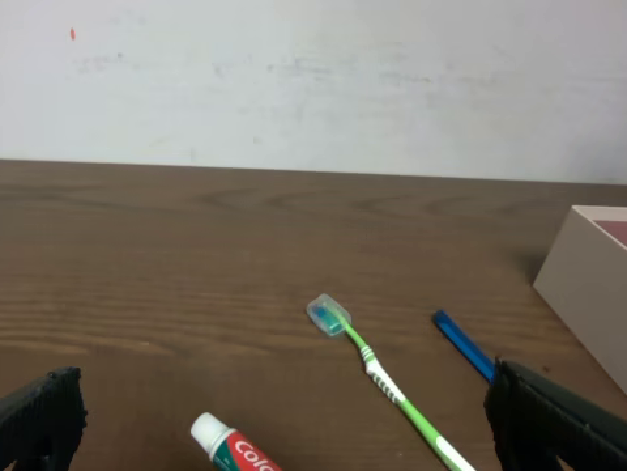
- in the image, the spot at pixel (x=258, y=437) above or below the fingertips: Below
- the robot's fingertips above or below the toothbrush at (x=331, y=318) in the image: Below
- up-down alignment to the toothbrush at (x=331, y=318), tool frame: Down 6 inches
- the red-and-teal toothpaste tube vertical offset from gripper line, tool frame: Down 5 inches
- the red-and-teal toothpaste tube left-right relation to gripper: Left
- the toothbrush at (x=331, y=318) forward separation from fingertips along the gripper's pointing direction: 8 inches
